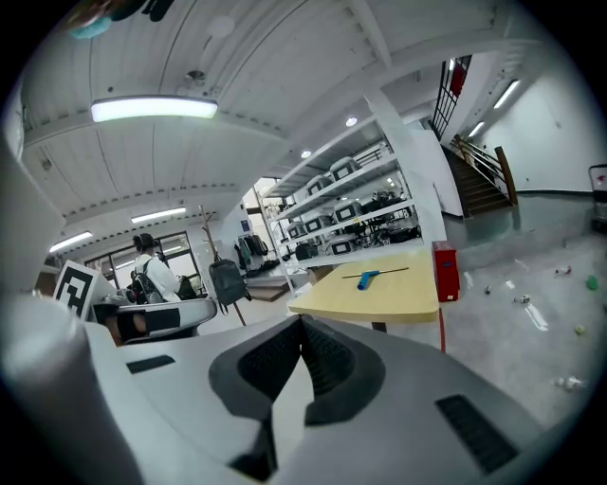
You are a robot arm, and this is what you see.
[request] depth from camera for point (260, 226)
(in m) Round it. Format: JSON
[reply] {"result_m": 5.80}
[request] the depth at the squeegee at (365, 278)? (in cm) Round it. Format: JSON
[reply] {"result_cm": 59}
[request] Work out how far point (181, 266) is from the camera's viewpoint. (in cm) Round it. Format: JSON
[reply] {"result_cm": 374}
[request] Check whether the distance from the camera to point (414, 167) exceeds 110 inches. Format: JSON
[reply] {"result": false}
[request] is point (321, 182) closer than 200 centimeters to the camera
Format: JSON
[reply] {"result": true}
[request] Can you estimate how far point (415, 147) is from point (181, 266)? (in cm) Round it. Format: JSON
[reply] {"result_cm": 598}
